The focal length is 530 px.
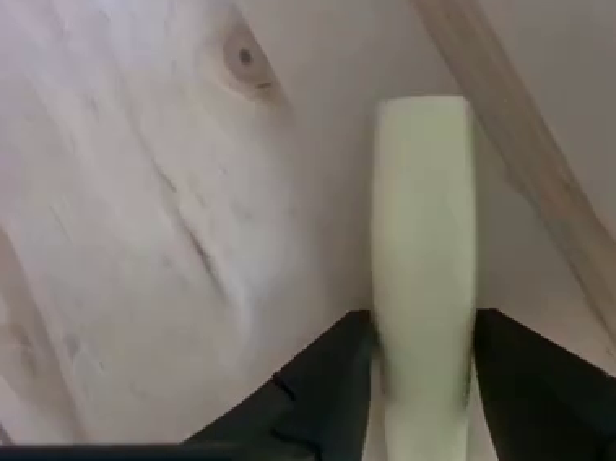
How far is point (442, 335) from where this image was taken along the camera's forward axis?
0.099 metres

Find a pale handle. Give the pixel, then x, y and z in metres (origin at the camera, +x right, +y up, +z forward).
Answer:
(421, 221), at (0.022, 0.002, 0.098)

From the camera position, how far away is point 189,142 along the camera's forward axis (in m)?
0.112

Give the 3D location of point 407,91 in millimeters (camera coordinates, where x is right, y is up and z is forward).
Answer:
(20, 28, 106)

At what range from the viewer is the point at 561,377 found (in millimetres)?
69

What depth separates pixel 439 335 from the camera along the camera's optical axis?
99mm

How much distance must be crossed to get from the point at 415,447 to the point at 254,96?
7.7 cm

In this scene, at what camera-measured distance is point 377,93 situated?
0.350 feet

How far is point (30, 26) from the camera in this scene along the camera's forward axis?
0.116 metres

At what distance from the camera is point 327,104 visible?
10.8 cm

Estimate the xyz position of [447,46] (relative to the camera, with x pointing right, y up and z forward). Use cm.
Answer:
(2.8, 3.7, 10.5)

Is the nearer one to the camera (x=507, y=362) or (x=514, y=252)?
(x=507, y=362)

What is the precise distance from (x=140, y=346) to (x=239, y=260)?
0.088 feet

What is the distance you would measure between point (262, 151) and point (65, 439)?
7.2cm

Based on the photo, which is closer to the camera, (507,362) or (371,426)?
(507,362)

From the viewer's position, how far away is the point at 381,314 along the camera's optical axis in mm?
103

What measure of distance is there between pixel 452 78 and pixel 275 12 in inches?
1.50
